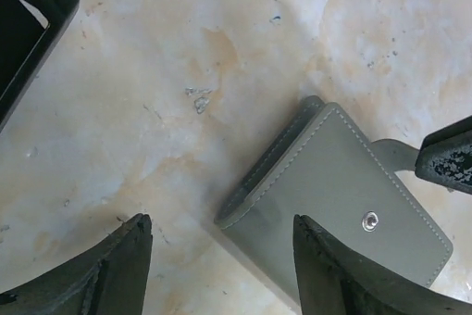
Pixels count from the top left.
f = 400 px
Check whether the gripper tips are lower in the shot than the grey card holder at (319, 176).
yes
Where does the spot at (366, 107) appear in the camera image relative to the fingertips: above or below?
above
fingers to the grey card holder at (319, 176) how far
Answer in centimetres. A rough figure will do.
5 centimeters
